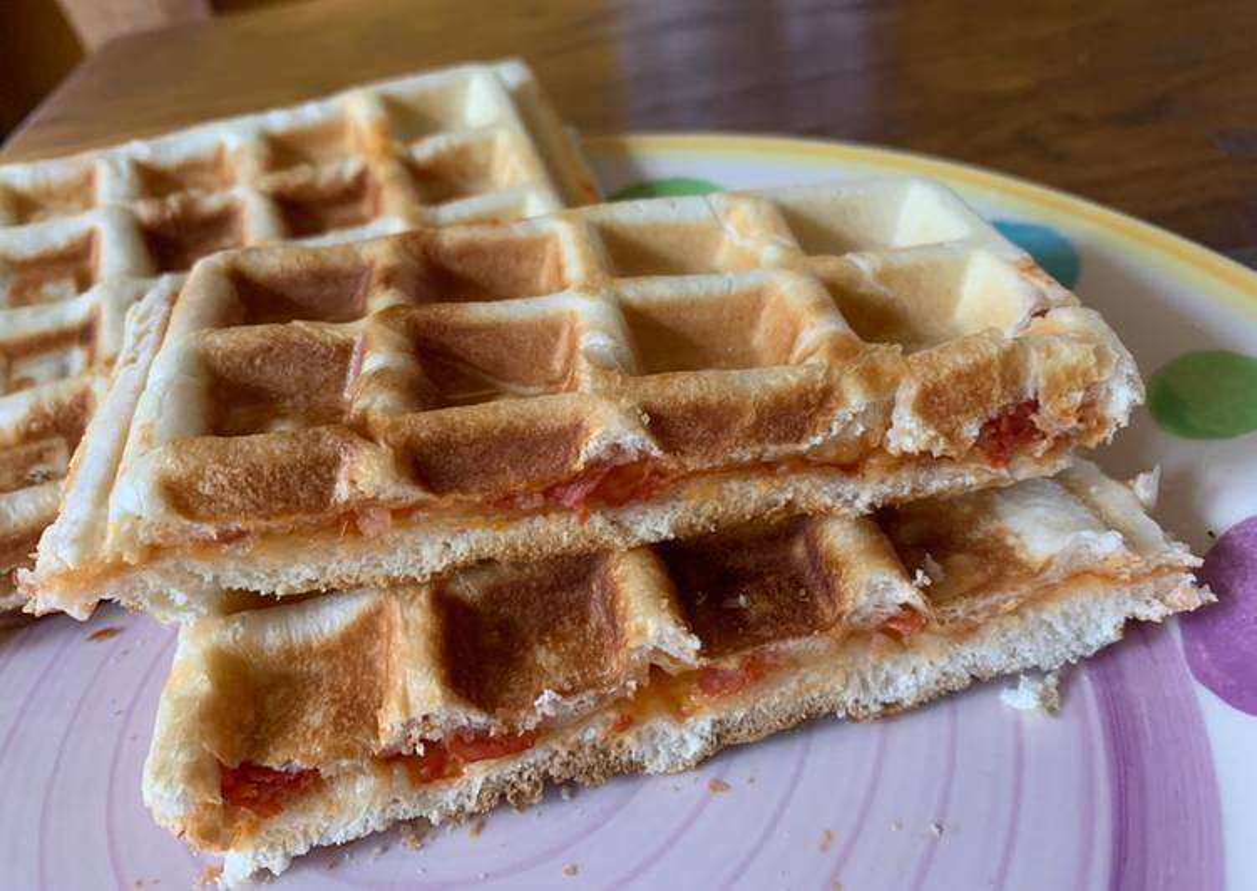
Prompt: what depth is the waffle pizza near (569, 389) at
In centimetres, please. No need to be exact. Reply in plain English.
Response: The camera is separated from the waffle pizza near (569, 389) by 21 cm.

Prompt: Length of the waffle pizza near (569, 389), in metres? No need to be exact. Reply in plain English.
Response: At its longest, the waffle pizza near (569, 389) measures roughly 0.12 m.

